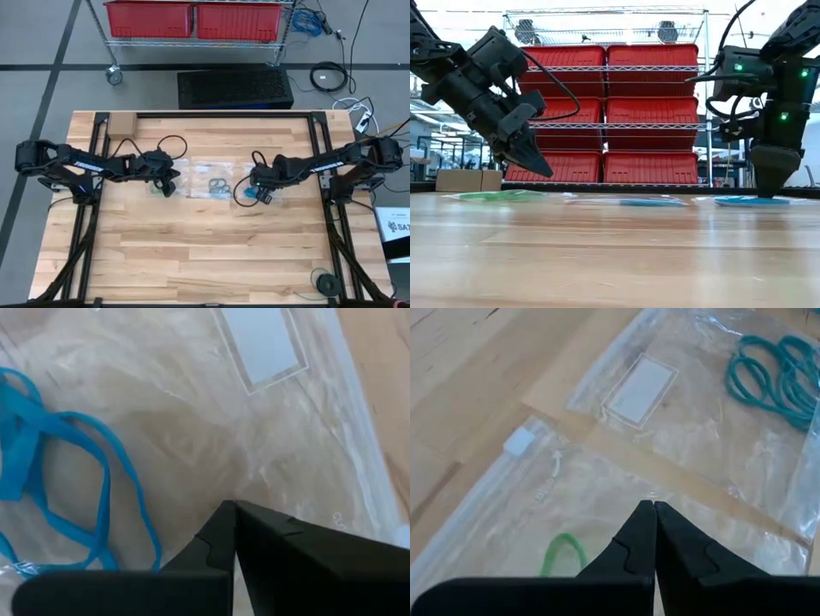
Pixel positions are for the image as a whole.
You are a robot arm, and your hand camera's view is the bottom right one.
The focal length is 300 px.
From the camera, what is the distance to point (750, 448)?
175 millimetres

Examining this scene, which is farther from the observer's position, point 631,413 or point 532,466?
point 631,413

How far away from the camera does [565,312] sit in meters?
0.208

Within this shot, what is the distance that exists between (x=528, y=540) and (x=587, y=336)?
0.446ft

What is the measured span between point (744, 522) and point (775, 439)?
61 millimetres

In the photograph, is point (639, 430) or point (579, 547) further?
point (639, 430)

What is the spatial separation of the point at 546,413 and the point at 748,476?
11.8 centimetres

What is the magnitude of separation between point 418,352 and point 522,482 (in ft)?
0.345

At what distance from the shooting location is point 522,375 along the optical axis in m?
0.178

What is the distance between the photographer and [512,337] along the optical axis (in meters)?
0.192

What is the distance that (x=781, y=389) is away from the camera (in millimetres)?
200

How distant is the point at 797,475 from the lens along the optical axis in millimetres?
170

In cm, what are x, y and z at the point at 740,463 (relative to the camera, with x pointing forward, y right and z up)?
(16.9, 7.1, -0.1)

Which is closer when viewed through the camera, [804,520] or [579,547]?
[579,547]

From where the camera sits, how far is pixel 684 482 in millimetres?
158

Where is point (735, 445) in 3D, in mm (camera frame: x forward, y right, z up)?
(174, 71, 10)

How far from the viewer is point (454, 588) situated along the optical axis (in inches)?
1.37
